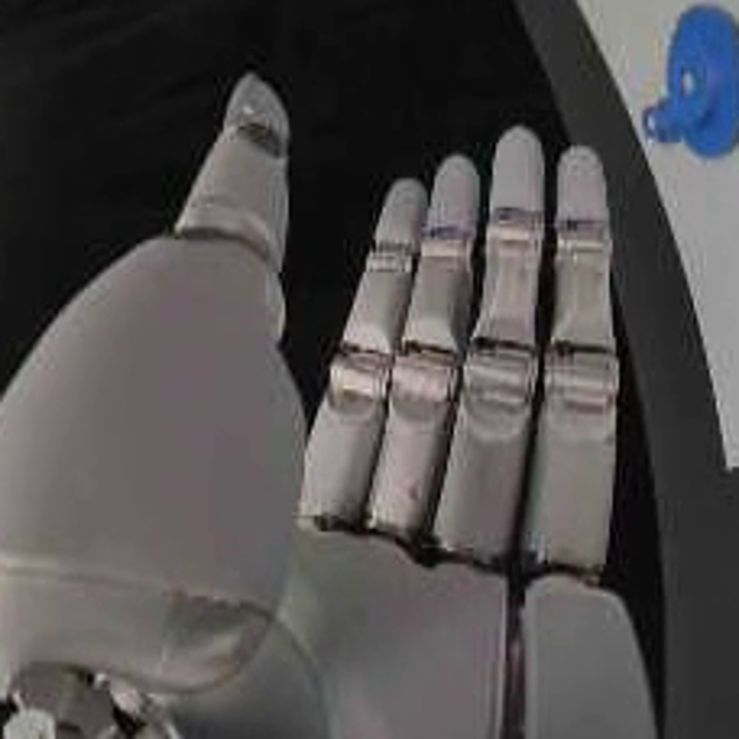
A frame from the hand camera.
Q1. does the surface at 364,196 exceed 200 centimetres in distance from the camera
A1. no

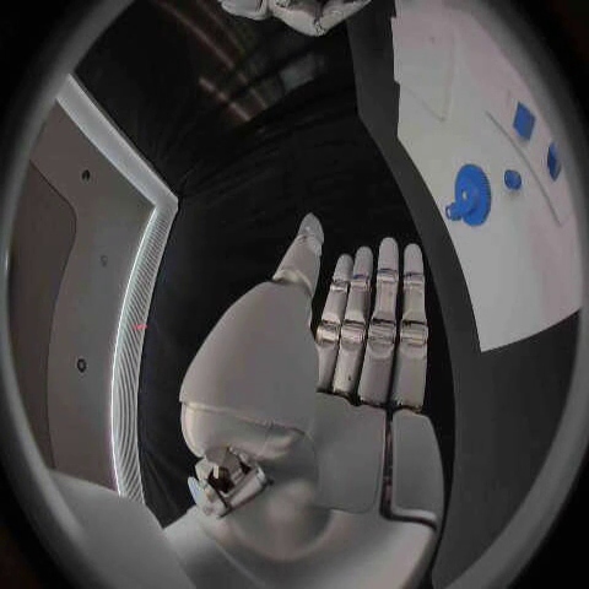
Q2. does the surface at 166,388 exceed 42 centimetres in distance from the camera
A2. yes

